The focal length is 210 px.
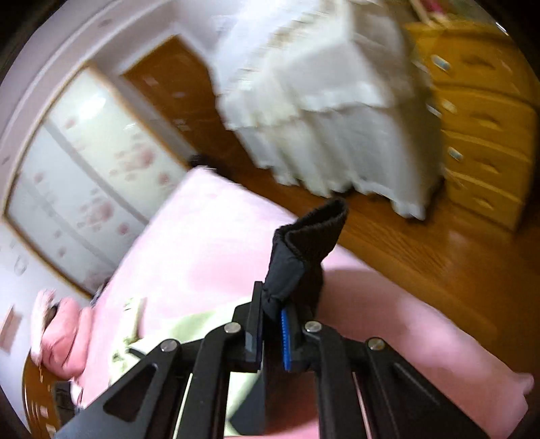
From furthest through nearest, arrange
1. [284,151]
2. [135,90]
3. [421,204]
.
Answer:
[135,90]
[284,151]
[421,204]

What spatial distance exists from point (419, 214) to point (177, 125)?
8.410ft

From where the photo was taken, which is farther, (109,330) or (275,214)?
(109,330)

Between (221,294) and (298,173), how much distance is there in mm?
964

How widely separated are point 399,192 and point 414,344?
64.1cm

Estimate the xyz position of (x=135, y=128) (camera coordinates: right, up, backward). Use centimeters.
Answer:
(-125.2, 97.3, -145.4)

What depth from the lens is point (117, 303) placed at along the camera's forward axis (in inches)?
31.60

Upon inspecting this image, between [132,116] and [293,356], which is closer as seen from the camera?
[293,356]

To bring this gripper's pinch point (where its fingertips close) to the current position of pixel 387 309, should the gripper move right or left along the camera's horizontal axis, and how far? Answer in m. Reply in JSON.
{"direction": "right", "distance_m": 0.122}

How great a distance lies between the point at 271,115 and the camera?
95.4cm

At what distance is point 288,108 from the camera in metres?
0.796

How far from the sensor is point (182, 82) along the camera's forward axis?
1871mm

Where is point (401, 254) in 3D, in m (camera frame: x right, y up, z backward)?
(0.496, -0.080, -0.656)

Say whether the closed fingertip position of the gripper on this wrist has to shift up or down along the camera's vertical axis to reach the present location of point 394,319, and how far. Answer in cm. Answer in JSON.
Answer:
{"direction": "down", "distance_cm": 5.1}

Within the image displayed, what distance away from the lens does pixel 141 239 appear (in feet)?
3.808

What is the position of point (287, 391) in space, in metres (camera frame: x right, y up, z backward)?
(0.020, -0.170, -0.172)

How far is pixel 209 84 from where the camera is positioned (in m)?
2.031

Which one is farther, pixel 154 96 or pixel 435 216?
pixel 154 96

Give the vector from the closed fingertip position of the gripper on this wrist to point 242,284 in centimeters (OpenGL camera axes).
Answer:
(-4.3, -4.8, -19.9)

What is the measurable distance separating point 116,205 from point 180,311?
6.236ft

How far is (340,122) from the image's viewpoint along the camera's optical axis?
635mm

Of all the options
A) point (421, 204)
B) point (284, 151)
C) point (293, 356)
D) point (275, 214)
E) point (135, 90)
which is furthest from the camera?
point (135, 90)

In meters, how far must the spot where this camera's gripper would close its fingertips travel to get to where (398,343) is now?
0.141

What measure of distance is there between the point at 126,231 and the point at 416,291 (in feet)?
7.867

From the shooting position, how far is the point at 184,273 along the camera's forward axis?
19.07 inches

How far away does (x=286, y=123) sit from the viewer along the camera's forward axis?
89.8 cm

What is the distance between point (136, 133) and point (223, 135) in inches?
46.49
